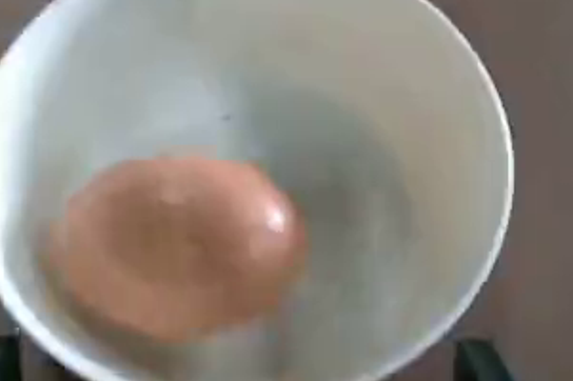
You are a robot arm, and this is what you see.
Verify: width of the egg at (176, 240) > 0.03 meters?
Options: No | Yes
Yes
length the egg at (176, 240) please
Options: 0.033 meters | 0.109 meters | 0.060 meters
0.060 meters
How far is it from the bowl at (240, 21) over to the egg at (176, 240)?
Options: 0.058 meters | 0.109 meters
0.058 meters
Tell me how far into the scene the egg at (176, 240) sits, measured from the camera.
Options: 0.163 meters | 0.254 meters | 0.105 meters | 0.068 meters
0.163 meters
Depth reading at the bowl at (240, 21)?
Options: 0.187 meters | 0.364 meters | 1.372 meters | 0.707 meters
0.187 meters
